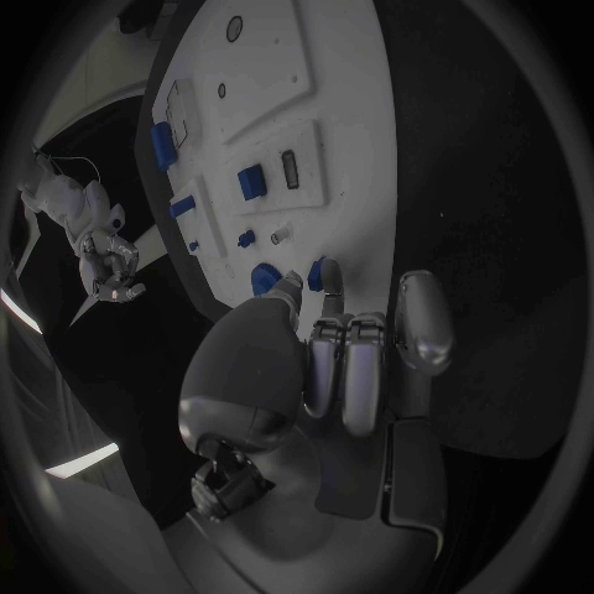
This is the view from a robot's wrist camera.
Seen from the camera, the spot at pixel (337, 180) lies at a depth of 10.7 cm.
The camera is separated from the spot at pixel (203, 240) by 25.2 cm.
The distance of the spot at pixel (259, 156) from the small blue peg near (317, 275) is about 9.6 cm.
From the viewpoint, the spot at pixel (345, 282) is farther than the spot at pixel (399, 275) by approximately 3.0 cm.
